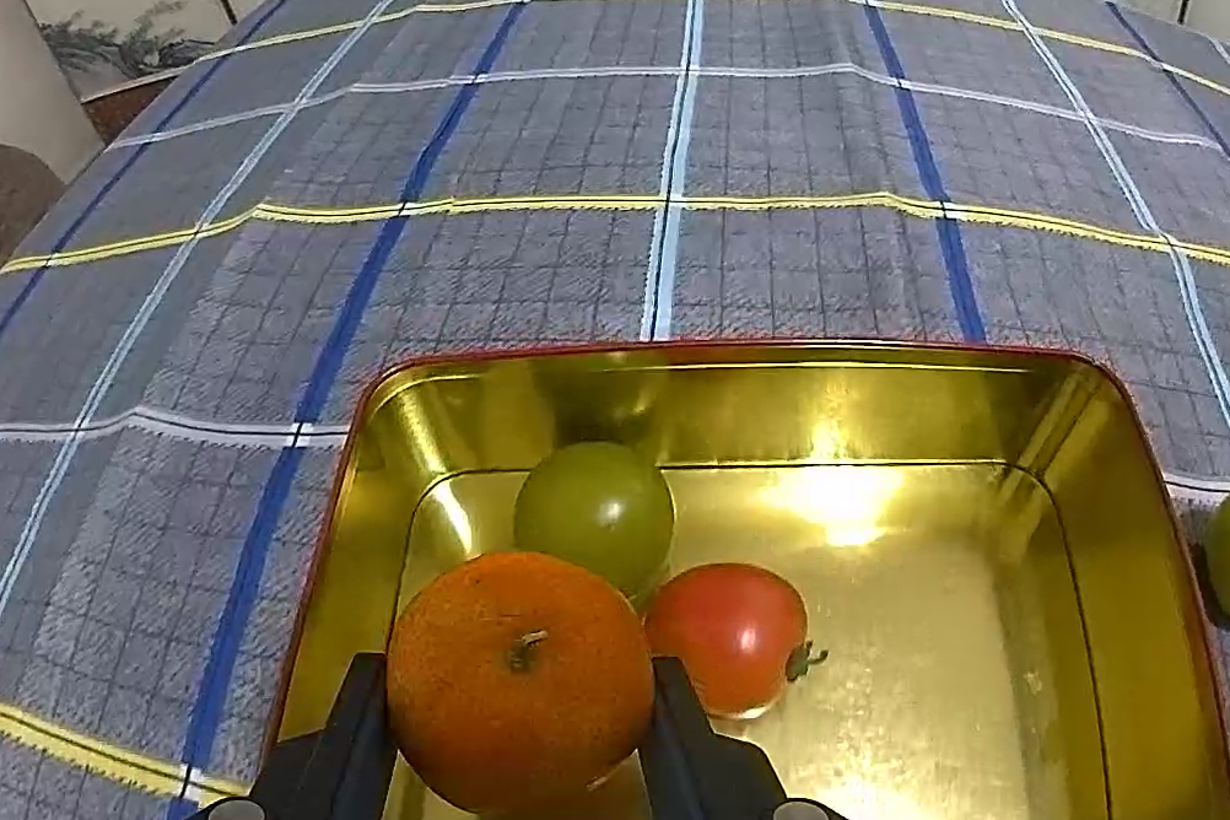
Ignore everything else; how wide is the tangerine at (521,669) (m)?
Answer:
Probably around 0.036 m.
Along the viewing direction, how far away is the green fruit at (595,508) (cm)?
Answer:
It's about 15.6 cm away.
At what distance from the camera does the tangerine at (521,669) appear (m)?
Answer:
Depth: 0.096 m.
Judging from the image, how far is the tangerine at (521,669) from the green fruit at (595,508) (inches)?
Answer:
~2.6 in
